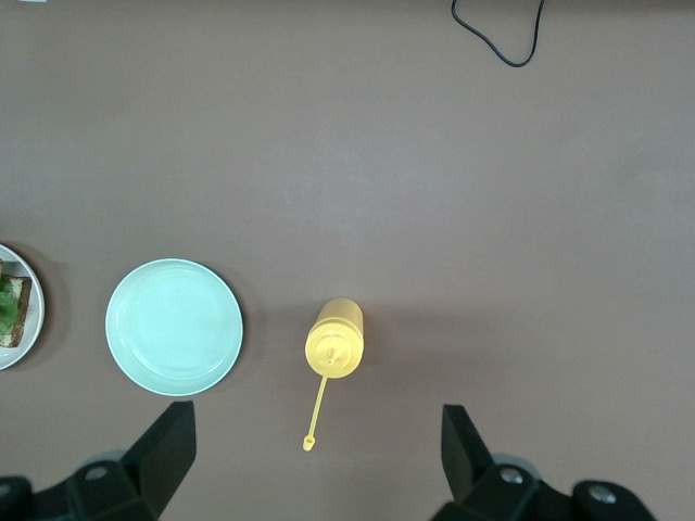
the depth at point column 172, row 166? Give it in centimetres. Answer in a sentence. From the viewpoint of this photo, point column 172, row 166 is 60.8 centimetres away.
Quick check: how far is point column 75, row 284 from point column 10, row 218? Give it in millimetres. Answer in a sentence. Point column 75, row 284 and point column 10, row 218 sit about 137 millimetres from each other.
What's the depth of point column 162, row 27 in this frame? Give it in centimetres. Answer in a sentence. Point column 162, row 27 lies at roughly 59.5 centimetres from the camera.
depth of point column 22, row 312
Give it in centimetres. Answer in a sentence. Point column 22, row 312 sits 61.5 centimetres from the camera.
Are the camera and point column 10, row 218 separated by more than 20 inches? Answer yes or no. yes
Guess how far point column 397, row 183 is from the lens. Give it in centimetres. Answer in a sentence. Point column 397, row 183 appears at a camera distance of 60.0 centimetres.
